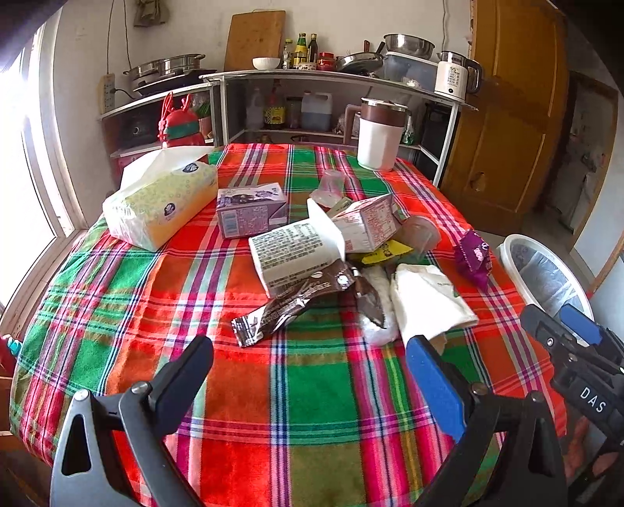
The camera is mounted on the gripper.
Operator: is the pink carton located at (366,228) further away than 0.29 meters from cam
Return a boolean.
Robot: false
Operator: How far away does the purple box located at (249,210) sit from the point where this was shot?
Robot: 0.225 meters
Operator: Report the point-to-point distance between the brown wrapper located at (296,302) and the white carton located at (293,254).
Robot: 0.034 meters
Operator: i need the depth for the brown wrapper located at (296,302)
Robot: 0.166 meters
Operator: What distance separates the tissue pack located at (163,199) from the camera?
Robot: 0.219 meters
